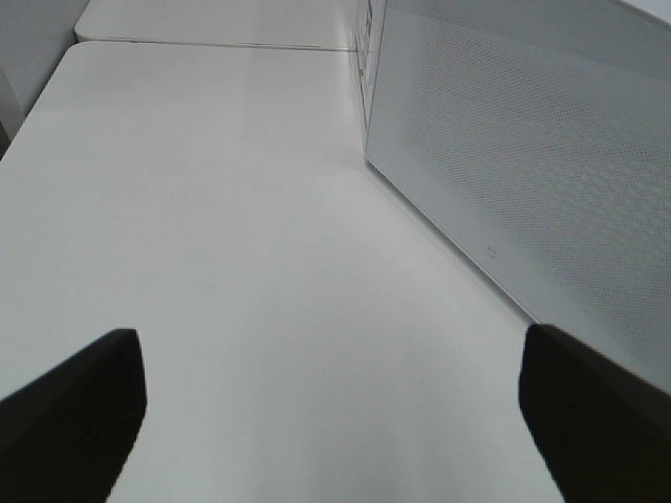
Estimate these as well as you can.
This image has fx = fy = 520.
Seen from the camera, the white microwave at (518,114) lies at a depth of 356 millimeters.
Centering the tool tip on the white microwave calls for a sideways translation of 130 millimeters right.
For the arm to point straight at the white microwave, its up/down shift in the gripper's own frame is 19 millimeters up.
